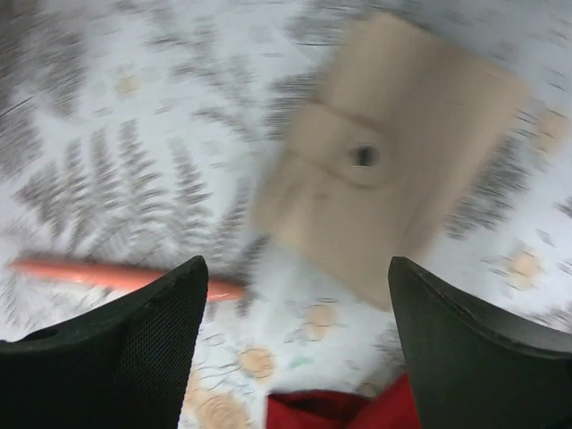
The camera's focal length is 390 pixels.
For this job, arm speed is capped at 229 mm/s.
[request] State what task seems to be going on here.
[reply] The gripper seems to be moving in to pick up or sort one of the items on the patterned surface, though which one isn't clear.
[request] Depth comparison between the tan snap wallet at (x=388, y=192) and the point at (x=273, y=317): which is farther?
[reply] the point at (x=273, y=317)
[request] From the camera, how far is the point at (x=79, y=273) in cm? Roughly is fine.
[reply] 22 centimetres
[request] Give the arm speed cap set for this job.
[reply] 229 mm/s
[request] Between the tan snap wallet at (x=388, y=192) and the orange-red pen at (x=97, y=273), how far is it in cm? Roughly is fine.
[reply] 17 centimetres
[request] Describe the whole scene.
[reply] A pale surface printed with grey fern-like leaves and tan flower shapes holds a tan wallet-like item with a dark snap and an orange-red pen-like stick. Something red, possibly fabric, is at the bottom edge between two dark gripper fingers. The picture is somewhat blurry.
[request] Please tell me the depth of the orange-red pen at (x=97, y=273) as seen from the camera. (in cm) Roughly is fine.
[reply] 22 centimetres
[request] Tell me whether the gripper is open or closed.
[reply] It is open.
